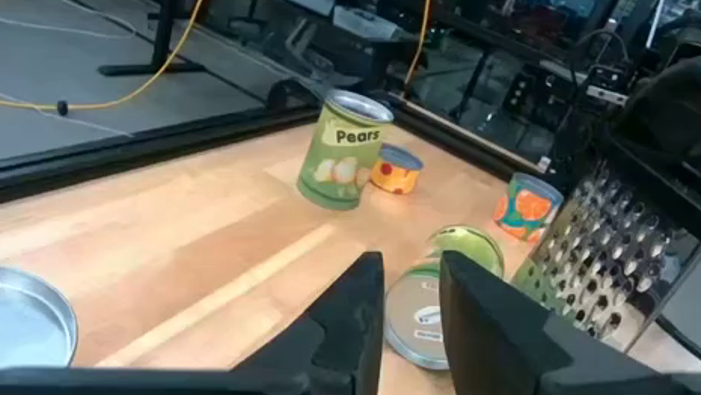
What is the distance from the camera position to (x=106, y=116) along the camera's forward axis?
218.7cm

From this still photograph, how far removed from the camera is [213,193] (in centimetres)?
42.0

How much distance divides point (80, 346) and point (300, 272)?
0.155 meters

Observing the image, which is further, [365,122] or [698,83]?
[365,122]

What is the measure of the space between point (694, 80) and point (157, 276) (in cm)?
32.5

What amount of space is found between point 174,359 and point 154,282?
6.1 cm

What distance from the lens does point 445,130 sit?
2.614 ft

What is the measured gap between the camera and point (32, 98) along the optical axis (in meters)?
2.098

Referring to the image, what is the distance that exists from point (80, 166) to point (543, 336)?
1.236ft

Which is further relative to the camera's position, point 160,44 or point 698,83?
point 160,44

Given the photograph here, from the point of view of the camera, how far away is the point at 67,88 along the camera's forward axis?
2291 millimetres

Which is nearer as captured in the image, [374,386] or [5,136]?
[374,386]

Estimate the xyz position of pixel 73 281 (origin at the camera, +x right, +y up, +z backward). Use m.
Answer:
(-0.162, -0.049, -0.288)

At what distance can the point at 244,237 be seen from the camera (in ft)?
1.257

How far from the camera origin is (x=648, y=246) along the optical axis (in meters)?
0.226

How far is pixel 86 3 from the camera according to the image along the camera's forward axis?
3491 mm

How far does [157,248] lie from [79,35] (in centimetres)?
314.8

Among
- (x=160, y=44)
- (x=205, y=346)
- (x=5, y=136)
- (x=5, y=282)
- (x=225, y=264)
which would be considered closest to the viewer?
(x=5, y=282)

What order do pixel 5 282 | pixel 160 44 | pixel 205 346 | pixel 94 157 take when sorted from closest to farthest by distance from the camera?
pixel 5 282, pixel 205 346, pixel 94 157, pixel 160 44

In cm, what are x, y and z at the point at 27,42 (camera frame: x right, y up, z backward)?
(-170.0, 81.5, -256.9)

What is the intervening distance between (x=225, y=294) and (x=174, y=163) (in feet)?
0.550

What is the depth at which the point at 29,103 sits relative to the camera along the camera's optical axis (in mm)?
2051

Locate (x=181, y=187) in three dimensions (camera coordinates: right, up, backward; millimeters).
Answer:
(-141, 8, -412)
